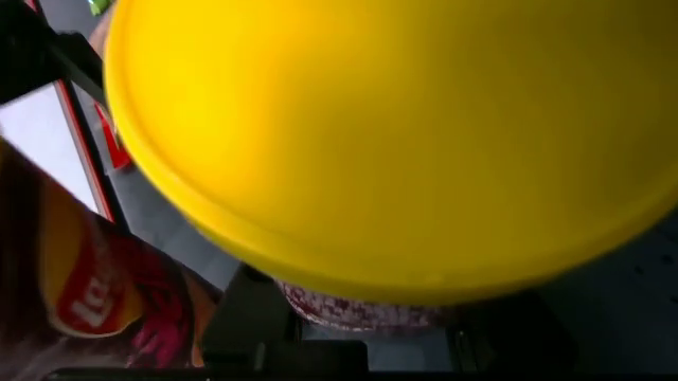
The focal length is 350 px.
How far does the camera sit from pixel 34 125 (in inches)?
14.64

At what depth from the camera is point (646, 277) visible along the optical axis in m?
0.224

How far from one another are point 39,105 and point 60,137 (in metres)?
0.069

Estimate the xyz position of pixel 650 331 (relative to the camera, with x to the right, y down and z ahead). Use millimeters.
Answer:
(196, 86, 220)

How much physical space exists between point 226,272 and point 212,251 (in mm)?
22

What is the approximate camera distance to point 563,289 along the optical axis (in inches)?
9.27

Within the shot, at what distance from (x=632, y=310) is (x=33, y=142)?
1.772 feet

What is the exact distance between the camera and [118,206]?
0.985ft

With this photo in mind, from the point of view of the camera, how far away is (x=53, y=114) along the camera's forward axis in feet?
1.224

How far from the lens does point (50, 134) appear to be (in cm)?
36.0

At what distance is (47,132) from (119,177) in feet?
0.418

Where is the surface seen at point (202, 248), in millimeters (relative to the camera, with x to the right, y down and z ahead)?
(-106, 43, 272)

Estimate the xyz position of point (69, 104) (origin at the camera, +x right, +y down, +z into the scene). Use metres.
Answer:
(-0.291, -0.097, 0.375)

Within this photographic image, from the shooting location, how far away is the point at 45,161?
13.54 inches

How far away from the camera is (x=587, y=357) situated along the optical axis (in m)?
0.218

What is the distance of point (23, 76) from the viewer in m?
0.204
